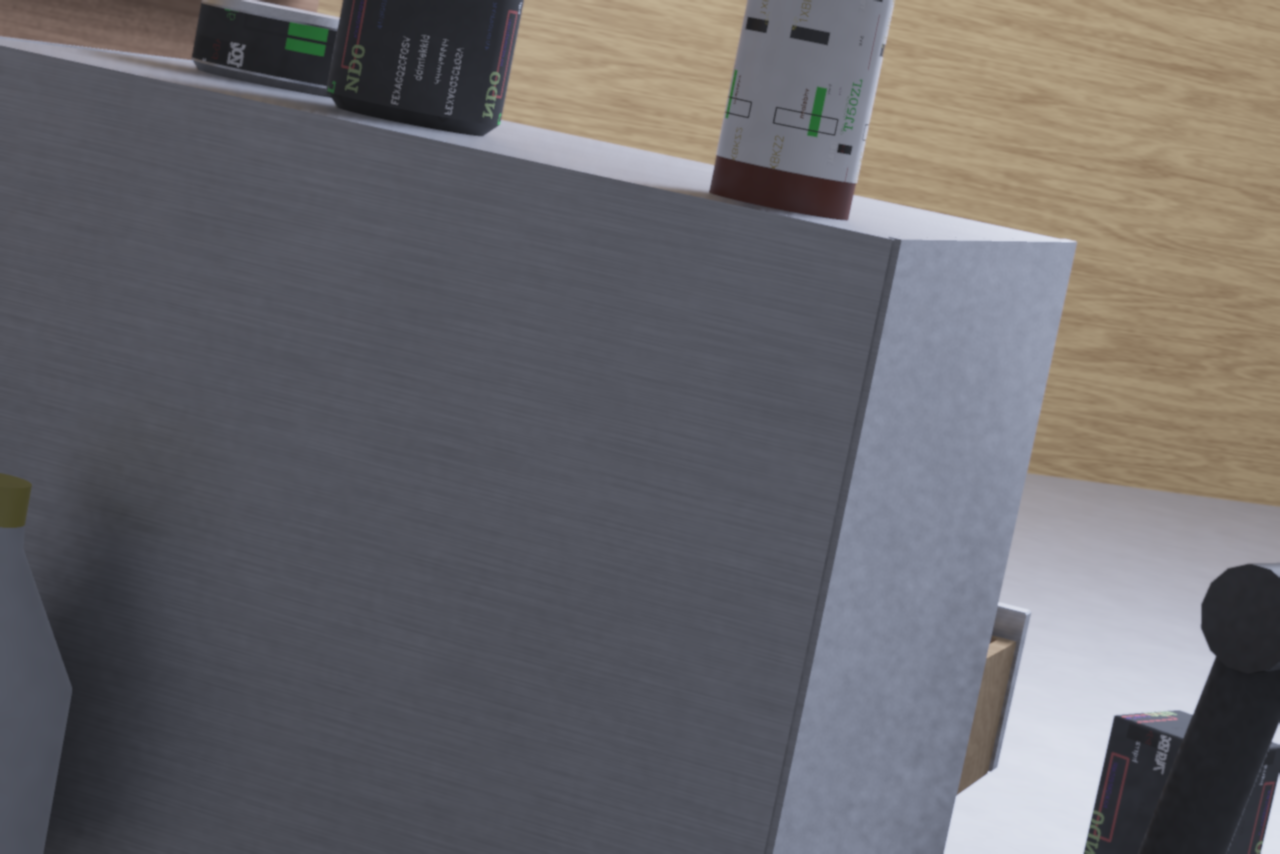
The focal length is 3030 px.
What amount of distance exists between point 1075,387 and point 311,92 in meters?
3.297

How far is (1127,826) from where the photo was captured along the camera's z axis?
5.683ft

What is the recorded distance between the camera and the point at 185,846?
122.0 centimetres

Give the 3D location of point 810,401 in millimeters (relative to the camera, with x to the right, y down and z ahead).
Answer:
(63, -9, 1121)

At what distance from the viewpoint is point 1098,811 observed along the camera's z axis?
5.725 feet

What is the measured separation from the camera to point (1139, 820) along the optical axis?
172.7cm

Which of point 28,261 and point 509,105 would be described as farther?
point 509,105

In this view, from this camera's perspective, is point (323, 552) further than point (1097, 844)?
No

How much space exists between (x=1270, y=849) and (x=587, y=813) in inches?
52.78

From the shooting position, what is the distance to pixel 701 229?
1.132 m

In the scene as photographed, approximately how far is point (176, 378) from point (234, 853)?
192 millimetres

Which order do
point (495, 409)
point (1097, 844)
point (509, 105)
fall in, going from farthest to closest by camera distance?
1. point (509, 105)
2. point (1097, 844)
3. point (495, 409)

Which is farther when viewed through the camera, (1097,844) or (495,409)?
(1097,844)

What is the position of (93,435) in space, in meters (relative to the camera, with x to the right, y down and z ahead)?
(-0.221, 0.003, 1.224)

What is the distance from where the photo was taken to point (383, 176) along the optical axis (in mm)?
1174

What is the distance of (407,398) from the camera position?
3.858ft

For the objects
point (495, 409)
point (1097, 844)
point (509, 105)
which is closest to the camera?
point (495, 409)

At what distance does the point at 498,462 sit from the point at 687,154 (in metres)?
3.047

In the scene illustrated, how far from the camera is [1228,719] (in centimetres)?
155.0

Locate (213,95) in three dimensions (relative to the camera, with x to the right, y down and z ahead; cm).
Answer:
(-16.9, -13.1, 119.7)

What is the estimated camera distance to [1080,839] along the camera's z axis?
90.16 inches

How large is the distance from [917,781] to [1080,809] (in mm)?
1070

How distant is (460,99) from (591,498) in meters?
0.196
